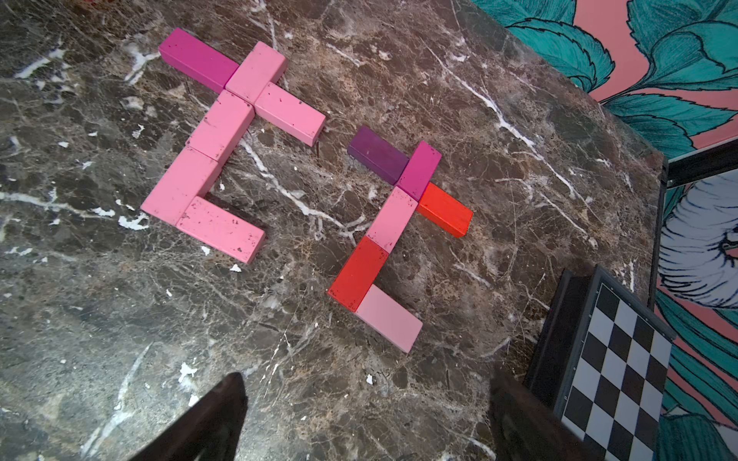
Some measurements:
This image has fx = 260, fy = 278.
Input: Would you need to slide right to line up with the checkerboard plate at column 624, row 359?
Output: yes
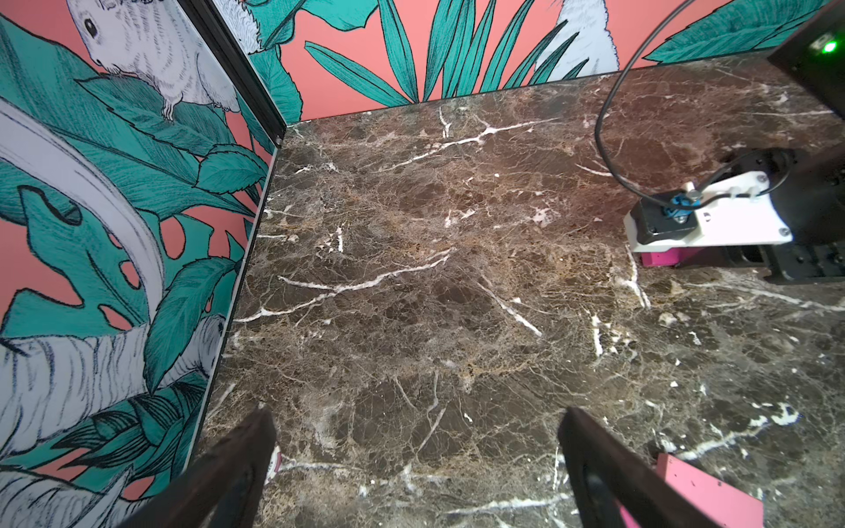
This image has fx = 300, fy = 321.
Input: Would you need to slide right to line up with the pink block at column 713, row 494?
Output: yes
